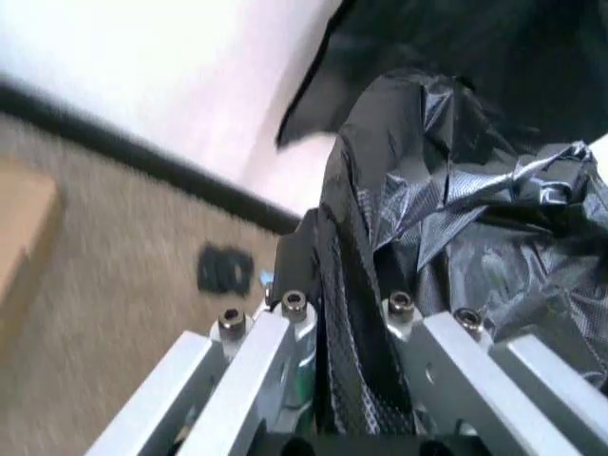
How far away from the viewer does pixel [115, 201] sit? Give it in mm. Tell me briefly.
Maybe 431 mm.
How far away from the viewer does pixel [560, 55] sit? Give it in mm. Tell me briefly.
Maybe 285 mm.
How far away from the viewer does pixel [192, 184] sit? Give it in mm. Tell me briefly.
Maybe 463 mm.
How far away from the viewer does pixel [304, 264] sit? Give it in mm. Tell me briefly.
Maybe 107 mm.
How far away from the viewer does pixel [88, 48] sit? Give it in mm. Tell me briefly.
Maybe 322 mm.
